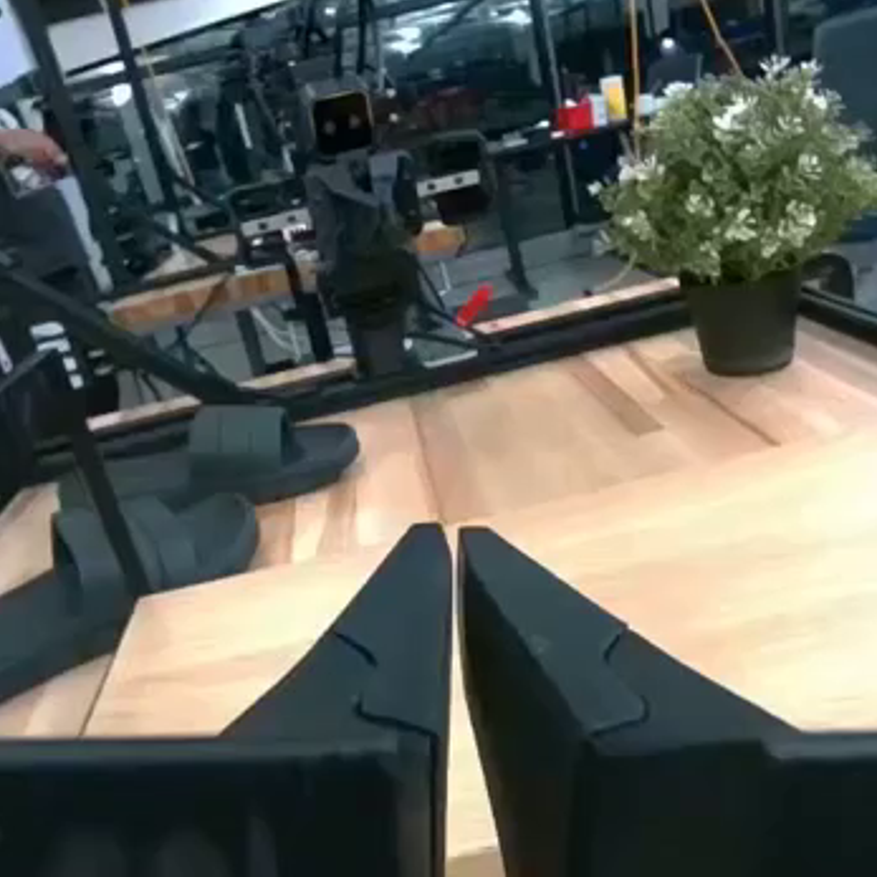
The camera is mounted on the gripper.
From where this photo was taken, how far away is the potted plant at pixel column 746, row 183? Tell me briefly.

Maybe 55.1 centimetres.

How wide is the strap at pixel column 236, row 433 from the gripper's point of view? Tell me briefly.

Close to 7.3 centimetres.

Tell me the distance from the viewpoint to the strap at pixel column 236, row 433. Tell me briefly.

Maybe 63.2 centimetres.

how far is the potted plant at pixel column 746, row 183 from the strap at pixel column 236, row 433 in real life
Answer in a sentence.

I get 40.3 centimetres.

